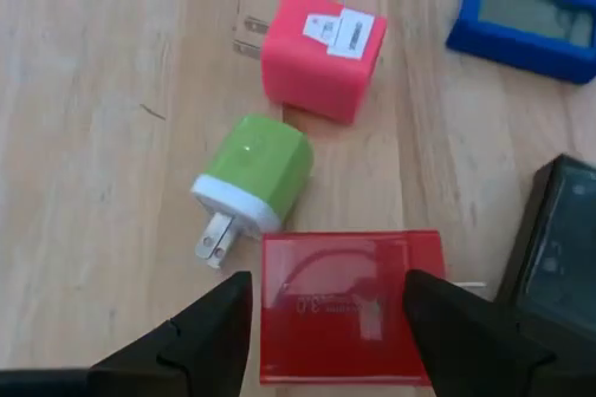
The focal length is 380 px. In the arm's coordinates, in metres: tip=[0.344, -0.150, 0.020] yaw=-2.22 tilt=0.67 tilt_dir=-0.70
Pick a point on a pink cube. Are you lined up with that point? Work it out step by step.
Pink cube: at (318, 54)
Spot straight below the gripper: (325, 286)
Gap right in the image ≈ -0.001 m
Gap up in the image ≈ 0.078 m
Image right, in the arm's axes = (cos(yaw), sin(yaw)) = (cos(-2.22), sin(-2.22)) = (-0.605, -0.797)
Image up, in the arm's axes = (-sin(yaw), cos(yaw)) = (0.797, -0.605)
Move = gap right × image right + gap up × image up = -0.001 × (-0.605, -0.797) + 0.078 × (0.797, -0.605) = (0.063, -0.046) m
New position = tip + move = (0.344, -0.150) + (0.063, -0.046) = (0.407, -0.196) m
Length of the move = √(0.063² + (-0.046)²) = 0.078 m
Lined up (within 0.02 m)? 0.078 ≥ 0.02, so no
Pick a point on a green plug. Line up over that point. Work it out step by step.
Green plug: at (257, 175)
Spot straight below the gripper: (325, 286)
Gap right in the image ≈ -0.021 m
Gap up in the image ≈ 0.036 m
Image right, in the arm's axes = (cos(yaw), sin(yaw)) = (cos(-2.22), sin(-2.22)) = (-0.605, -0.797)
Image up, in the arm's axes = (-sin(yaw), cos(yaw)) = (0.797, -0.605)
Move = gap right × image right + gap up × image up = -0.021 × (-0.605, -0.797) + 0.036 × (0.797, -0.605) = (0.041, -0.005) m
New position = tip + move = (0.344, -0.150) + (0.041, -0.005) = (0.385, -0.155) m
Length of the move = √(0.041² + (-0.005)²) = 0.041 m
Already lined up (within 0.02 m)? 0.041 ≥ 0.02, so no
